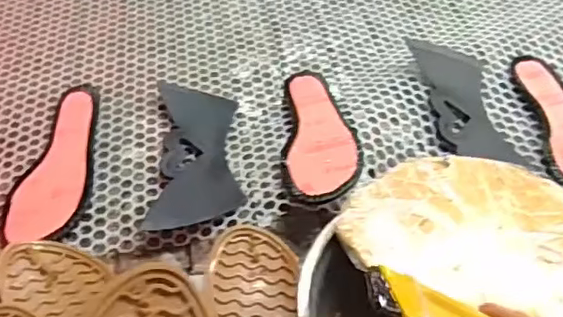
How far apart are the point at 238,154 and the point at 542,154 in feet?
1.071

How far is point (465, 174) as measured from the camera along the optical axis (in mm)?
493

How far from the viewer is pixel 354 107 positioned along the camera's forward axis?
64.7 cm

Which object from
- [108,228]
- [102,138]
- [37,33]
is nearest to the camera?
[108,228]

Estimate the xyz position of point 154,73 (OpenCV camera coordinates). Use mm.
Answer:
(-159, -106, 705)

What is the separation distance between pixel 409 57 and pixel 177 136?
31.3cm

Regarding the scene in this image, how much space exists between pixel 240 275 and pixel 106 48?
39.0 cm

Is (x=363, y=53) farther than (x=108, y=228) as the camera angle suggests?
Yes

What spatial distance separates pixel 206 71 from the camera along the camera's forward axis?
715 millimetres

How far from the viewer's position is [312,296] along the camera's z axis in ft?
1.383

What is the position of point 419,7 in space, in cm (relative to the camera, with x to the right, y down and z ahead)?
(19.1, -21.1, 83.0)

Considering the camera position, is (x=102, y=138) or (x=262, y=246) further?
(x=102, y=138)

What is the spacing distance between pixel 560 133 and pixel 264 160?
1.063 ft

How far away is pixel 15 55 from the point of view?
2.309 ft

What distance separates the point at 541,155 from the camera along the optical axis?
0.646m

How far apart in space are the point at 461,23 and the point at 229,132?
1.221 feet

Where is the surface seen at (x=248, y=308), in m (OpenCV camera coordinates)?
(-0.028, 0.123, 0.469)

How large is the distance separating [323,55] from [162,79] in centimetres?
20.9

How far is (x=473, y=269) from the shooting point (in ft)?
1.422

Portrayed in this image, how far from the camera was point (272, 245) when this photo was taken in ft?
1.674

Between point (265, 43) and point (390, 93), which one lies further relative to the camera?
point (265, 43)

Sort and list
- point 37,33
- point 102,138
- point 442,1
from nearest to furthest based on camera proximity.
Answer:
point 102,138 < point 37,33 < point 442,1

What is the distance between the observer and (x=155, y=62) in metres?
0.718
